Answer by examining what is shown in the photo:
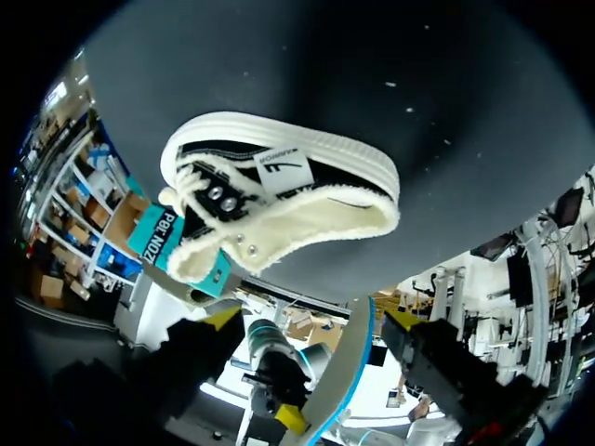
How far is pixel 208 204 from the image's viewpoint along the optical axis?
12.0 cm

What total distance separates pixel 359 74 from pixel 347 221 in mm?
126

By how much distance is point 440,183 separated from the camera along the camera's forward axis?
144 millimetres

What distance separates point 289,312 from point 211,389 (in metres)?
2.71

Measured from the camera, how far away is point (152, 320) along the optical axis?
105.46 inches

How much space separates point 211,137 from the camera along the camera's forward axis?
0.453ft

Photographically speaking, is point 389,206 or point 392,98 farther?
point 389,206

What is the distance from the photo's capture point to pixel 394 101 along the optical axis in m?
0.10

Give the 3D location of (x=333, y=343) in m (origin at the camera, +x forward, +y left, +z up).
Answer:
(1.713, -0.229, -1.048)

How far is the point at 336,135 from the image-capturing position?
0.470ft

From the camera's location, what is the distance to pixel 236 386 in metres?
2.48

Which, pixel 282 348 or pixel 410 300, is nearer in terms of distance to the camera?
pixel 282 348

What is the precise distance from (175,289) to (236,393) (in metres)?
2.40

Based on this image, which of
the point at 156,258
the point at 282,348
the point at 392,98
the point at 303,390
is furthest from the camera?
the point at 156,258

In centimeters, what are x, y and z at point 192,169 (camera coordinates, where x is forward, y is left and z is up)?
(14.4, 10.4, 6.0)

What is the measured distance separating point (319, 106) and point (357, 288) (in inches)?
17.65

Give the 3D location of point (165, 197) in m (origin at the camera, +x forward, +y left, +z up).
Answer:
(0.161, 0.152, 0.042)

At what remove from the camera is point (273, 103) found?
0.426 feet

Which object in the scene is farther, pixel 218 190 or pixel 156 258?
pixel 156 258

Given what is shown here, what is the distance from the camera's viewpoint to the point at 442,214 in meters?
0.17

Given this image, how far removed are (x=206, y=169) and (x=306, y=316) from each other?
1.54 m

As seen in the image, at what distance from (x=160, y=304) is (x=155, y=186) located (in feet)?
12.88

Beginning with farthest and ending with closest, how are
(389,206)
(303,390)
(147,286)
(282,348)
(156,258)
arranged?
(147,286), (156,258), (282,348), (303,390), (389,206)
